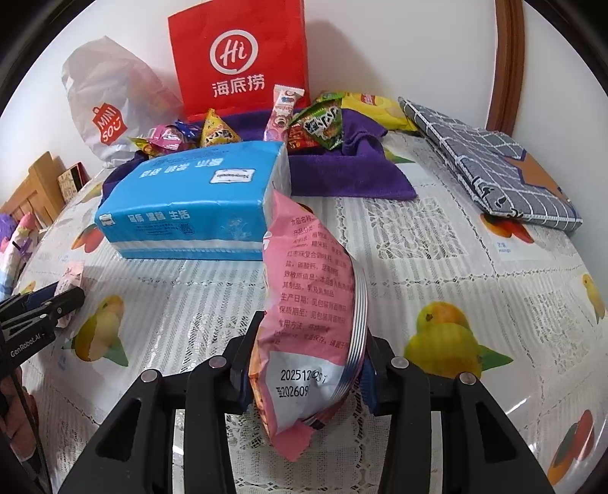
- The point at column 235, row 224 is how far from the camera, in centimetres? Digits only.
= 13.1
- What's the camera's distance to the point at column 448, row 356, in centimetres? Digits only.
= 11.0
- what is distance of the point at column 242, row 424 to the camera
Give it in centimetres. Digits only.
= 9.0
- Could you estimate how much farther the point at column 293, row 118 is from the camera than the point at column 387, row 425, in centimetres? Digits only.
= 14.6
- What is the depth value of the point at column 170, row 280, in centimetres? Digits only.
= 15.4
